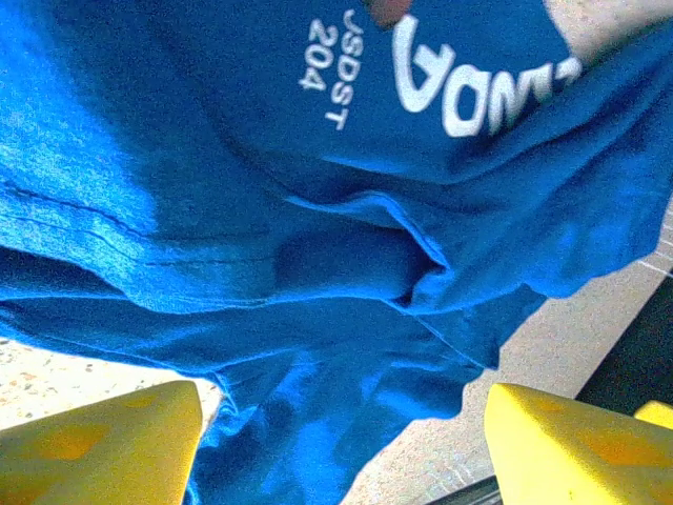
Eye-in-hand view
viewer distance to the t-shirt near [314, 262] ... 14.1 centimeters.
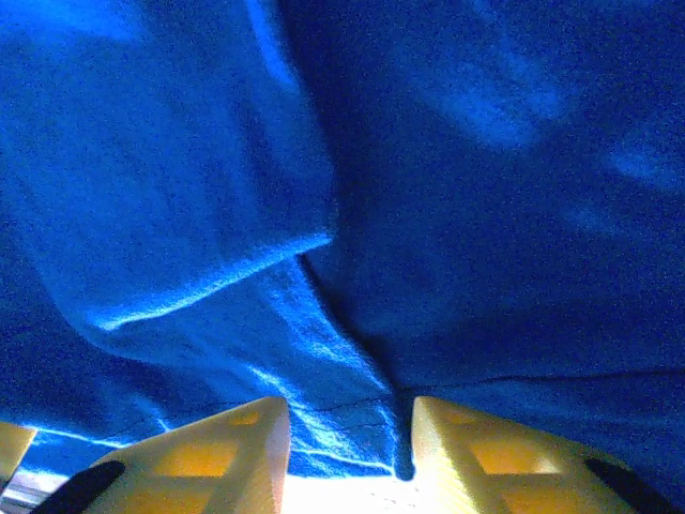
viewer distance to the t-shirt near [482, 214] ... 7.9 centimeters.
